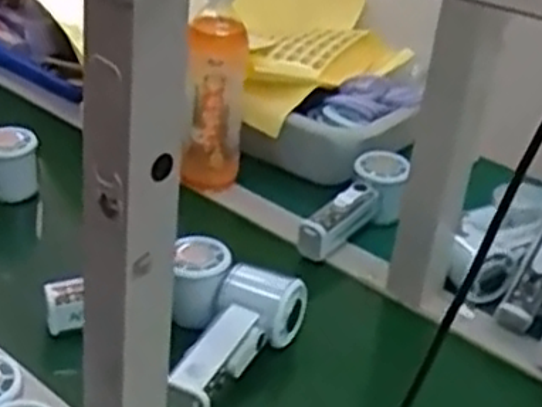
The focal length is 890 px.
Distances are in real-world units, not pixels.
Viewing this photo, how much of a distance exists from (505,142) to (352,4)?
44.6 cm

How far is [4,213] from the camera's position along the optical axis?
0.950 meters

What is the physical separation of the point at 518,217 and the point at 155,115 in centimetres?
53.6

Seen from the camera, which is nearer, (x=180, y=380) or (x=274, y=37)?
(x=180, y=380)

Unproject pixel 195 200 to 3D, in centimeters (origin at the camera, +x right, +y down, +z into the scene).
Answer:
(-8.5, -0.3, 99.5)

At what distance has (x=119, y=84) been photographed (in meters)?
0.434

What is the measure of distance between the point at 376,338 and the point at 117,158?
1.599 feet

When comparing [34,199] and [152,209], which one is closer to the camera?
[152,209]

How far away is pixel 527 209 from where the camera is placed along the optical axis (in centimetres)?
89.8

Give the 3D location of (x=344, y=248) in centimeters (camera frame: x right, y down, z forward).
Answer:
(7.3, 4.5, 89.8)

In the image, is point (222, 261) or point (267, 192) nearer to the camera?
point (222, 261)

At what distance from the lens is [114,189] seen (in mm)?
461

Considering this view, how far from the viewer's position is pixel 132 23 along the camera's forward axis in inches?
16.27

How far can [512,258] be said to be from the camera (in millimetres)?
834

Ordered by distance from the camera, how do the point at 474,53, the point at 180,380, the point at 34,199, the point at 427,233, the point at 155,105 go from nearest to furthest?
the point at 155,105 < the point at 180,380 < the point at 474,53 < the point at 427,233 < the point at 34,199

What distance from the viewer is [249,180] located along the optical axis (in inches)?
39.58

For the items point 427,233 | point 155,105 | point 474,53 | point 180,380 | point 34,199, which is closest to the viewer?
point 155,105

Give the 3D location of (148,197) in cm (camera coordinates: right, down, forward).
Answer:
(-6.5, -0.3, 47.2)

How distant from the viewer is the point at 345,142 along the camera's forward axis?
975 mm

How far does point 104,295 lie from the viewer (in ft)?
1.679

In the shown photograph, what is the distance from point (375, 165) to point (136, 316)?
49.6 centimetres

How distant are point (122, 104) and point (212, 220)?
560 mm

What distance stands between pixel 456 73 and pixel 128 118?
0.376m
